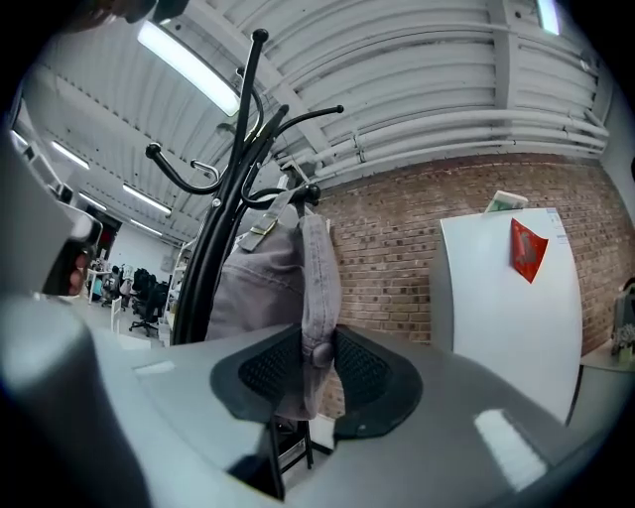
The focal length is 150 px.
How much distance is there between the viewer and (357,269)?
112.4 cm

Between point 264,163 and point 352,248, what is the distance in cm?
131.7

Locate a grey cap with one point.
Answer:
(297, 278)

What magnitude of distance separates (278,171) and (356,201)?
0.919 metres

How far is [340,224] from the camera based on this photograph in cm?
136.0

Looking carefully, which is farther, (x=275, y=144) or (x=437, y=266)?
(x=275, y=144)

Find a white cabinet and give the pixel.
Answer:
[506,297]

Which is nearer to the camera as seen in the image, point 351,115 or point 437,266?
point 437,266

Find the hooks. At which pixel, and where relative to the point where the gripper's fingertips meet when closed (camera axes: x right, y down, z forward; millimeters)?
(310, 191), offset (-4, -129, 75)

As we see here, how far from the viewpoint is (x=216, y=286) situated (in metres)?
0.164

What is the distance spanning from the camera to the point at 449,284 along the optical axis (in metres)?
0.348

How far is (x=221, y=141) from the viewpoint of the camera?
1410mm

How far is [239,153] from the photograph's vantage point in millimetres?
182

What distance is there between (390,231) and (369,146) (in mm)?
760

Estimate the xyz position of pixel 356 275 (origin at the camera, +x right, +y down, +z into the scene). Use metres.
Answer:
(0.285, 0.176, 1.109)

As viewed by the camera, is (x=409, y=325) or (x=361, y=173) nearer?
(x=409, y=325)

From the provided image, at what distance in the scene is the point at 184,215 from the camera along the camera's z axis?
3.228m

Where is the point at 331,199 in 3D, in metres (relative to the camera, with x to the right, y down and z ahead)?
(0.136, -0.558, 1.542)

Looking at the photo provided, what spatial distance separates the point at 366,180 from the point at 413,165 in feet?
1.570

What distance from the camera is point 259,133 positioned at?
248 millimetres
